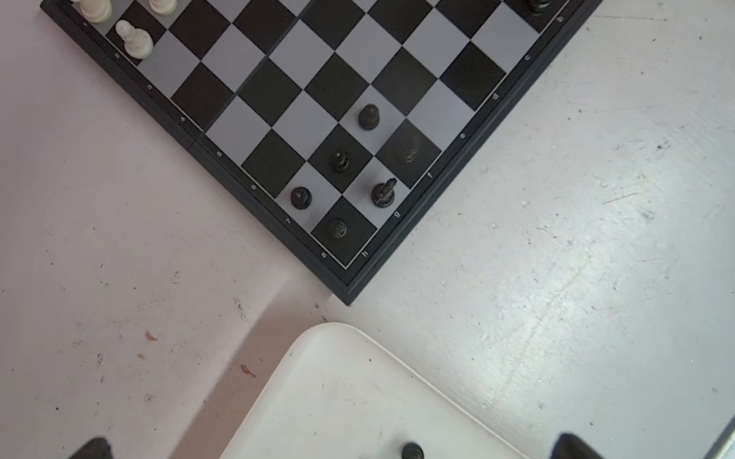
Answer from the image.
| the surface at (x=627, y=316) depth | 273 millimeters. |
| dist the surface at (x=412, y=134) to the surface at (x=627, y=316) | 162 millimeters. |
| 3D distance between the surface at (x=98, y=319) and the surface at (x=77, y=443) | 73 millimeters. |
